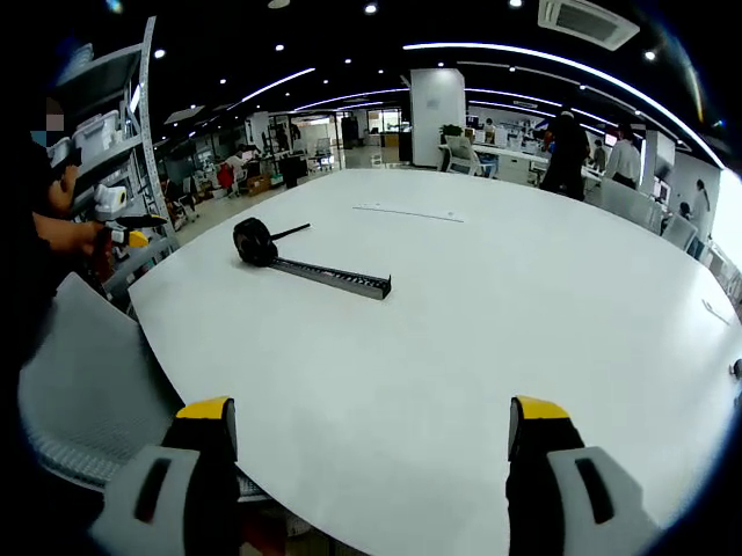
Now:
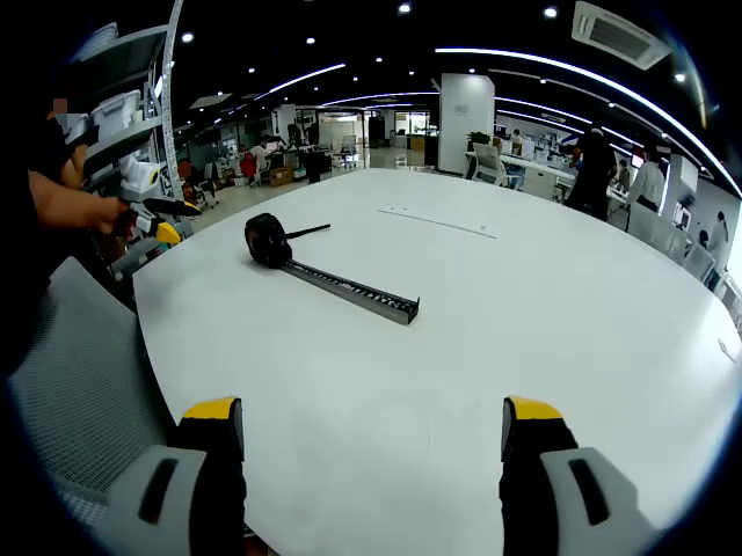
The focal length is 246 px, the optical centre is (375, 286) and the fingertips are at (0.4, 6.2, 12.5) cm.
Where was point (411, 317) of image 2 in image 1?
[386, 294]
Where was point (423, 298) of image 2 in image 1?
[397, 277]
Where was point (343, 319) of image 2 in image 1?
[330, 306]
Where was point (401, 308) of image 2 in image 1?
[376, 286]
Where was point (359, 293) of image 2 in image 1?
[340, 278]
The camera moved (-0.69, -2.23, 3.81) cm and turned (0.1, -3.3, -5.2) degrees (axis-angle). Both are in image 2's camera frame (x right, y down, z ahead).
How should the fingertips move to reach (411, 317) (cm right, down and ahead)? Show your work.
Same point in image 1: (386, 294)
Lens distortion: small
Without the rotation = (386, 294) rotated by (-0.1, 3.3, 5.2) degrees = (399, 296)
Parallax in y = 296 − 317 = -21 px
Pixels from centre = 296 − 286 = 10 px
Depth = (focal length × move down − pixels from centre × move ahead) ÷ parallax = (246 × (-2.23) − 10 × 3.81) ÷ (-21) = (-548.58 − 38.1) ÷ (-21) = -586.68 ÷ (-21) = 27.9 cm
Right of the camera ≈ 4.2 cm
Down from the camera ≈ 3.7 cm
From the fingertips = (right, down, depth) − fingertips = (4.2, 3.7, 27.9) − (0.4, 6.2, 12.5) = (3.8, -2.5, 15.4) cm
Would the fingertips close on that exact spot? no
